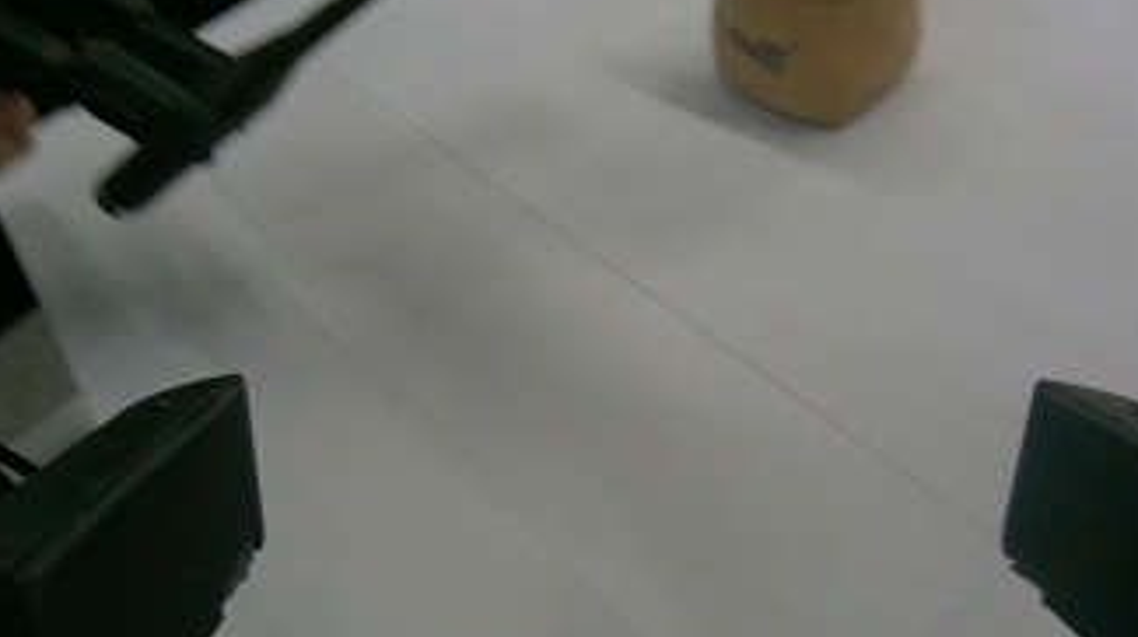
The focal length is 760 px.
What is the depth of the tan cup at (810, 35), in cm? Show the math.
True size ≈ 7.9 cm
Edge pixels: (716, 35), (919, 35)
Size in pixels = 919 - 716 = 203 px
Distance from the camera = focal length × true size / size in pixels = 760 × 7.9 / 203 = 29.6 cm
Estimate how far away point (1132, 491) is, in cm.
7.5
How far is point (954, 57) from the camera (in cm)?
32.5
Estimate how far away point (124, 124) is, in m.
0.235
